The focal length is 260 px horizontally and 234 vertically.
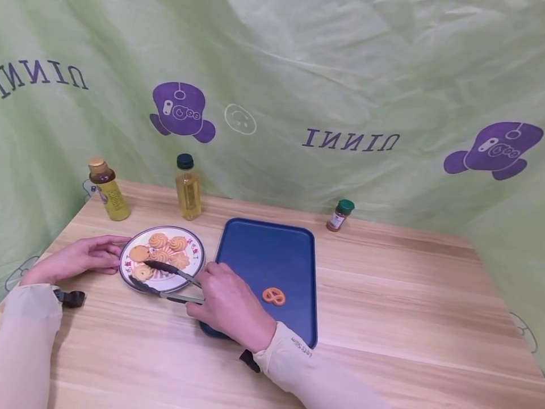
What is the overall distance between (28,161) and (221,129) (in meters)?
0.393

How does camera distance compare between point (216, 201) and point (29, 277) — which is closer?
point (29, 277)

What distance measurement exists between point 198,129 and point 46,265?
1.295 feet

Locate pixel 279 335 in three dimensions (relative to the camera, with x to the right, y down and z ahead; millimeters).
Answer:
(9, 196, 361)

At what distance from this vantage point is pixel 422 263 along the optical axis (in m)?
0.671

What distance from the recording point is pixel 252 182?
65.9 centimetres

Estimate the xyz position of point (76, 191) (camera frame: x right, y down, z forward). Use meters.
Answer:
(-0.527, -0.038, 0.655)

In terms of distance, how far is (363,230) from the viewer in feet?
2.346

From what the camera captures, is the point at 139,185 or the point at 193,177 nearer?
the point at 193,177

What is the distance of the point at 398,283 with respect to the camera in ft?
2.044

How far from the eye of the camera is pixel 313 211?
2.446 feet

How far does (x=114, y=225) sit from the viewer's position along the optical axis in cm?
61.7

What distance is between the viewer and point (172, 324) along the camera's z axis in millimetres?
476

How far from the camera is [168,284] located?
51.9 centimetres

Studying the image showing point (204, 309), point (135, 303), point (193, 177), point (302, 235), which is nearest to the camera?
point (204, 309)

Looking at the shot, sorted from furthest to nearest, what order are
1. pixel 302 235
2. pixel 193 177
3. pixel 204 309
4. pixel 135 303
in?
pixel 302 235 > pixel 193 177 > pixel 135 303 > pixel 204 309

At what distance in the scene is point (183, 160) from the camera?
509 millimetres

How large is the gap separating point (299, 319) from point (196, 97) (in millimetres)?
512

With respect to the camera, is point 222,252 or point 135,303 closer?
point 135,303

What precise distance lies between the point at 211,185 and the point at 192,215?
0.105m

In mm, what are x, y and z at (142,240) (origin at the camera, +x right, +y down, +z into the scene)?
(-294, 91, 570)

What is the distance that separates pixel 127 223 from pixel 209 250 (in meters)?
0.234

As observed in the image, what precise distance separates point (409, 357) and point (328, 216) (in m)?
0.370
